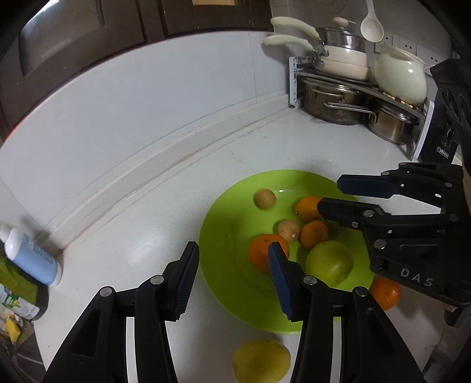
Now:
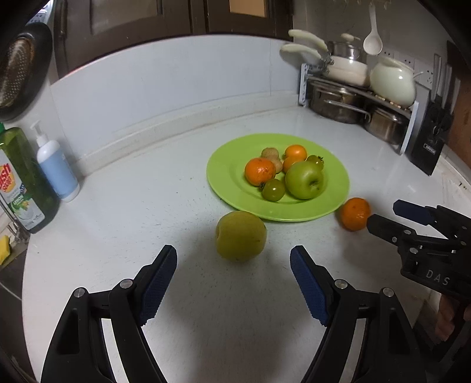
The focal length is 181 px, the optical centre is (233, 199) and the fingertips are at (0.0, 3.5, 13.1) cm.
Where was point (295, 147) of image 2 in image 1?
[308, 201]
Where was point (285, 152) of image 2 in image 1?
[295, 205]
